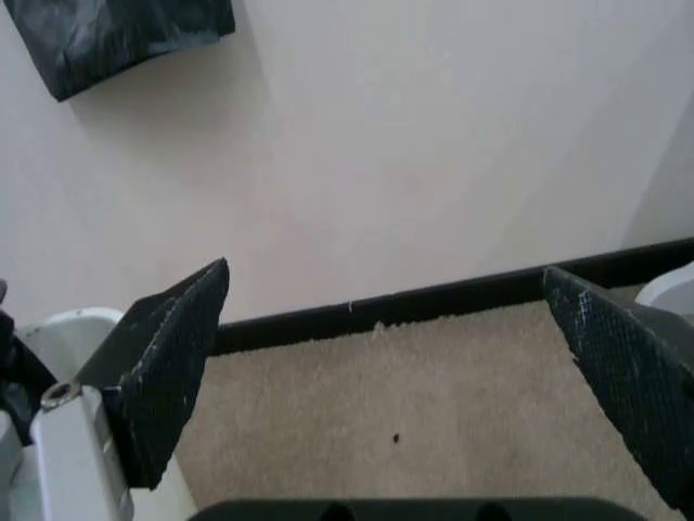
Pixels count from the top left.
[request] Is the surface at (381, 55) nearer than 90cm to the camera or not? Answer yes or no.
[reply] yes
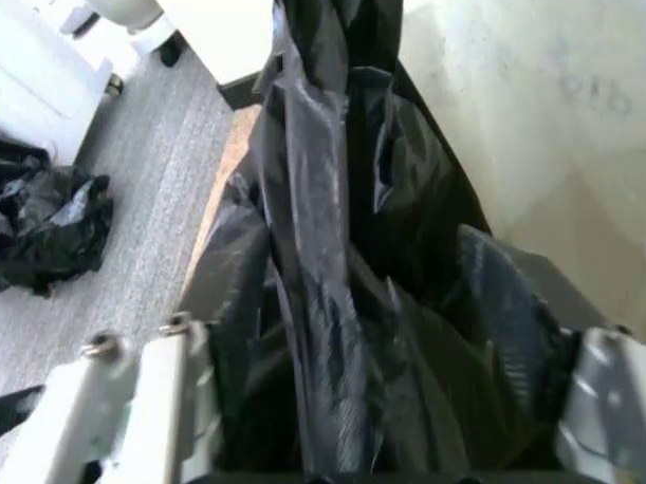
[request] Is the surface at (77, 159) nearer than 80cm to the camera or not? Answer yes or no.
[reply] no
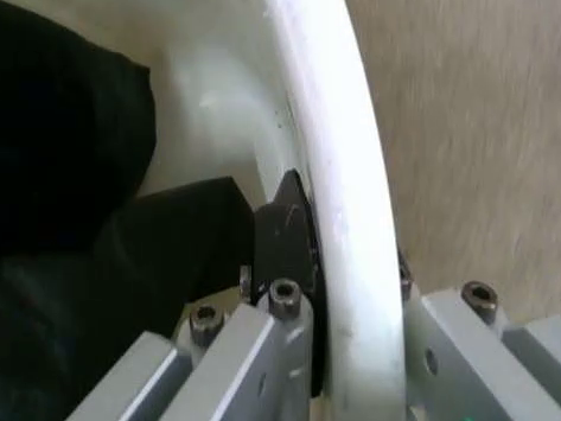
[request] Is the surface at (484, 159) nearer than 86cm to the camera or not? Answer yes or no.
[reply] yes
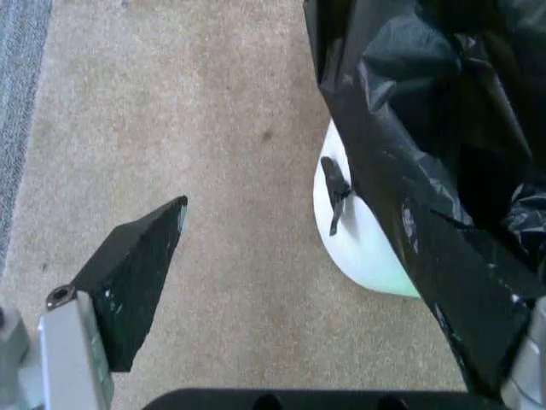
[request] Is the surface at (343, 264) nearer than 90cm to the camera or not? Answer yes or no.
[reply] yes
